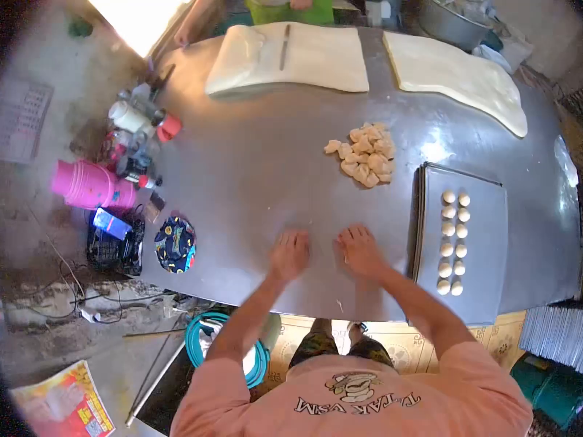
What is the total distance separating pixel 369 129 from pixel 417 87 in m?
0.33

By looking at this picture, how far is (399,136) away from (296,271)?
53.3cm

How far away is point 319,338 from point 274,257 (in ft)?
1.33

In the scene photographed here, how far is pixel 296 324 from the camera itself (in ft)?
5.15

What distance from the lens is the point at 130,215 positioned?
0.70 m

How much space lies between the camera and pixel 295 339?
4.932 feet

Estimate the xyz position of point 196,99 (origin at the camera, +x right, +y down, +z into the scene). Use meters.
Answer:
(-0.379, -0.465, 0.727)

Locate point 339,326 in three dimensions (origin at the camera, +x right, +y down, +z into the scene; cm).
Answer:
(31.9, 73.5, 137.3)

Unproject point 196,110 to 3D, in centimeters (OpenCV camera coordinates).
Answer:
(-36.7, -41.0, 71.9)

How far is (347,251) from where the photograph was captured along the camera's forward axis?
0.56 m

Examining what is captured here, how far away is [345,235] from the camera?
0.56 m

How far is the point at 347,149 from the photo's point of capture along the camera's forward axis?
61.4cm

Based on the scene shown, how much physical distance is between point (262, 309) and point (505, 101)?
1225 millimetres

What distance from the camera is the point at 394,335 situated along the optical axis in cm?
126.5

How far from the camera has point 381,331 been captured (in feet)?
4.19

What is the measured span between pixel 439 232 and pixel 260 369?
3.131 ft

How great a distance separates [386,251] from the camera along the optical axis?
583 mm

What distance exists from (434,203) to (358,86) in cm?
45.3
